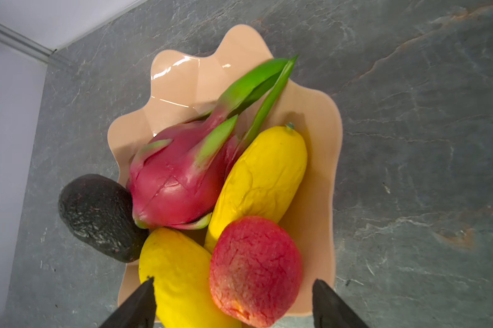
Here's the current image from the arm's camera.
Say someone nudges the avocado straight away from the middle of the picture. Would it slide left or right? left
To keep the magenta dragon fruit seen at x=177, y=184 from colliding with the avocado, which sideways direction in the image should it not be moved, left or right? left
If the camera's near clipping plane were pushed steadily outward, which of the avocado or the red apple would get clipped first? the red apple
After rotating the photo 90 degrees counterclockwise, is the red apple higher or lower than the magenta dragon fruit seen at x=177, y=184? higher
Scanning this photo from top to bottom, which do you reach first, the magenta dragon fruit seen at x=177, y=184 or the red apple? the magenta dragon fruit
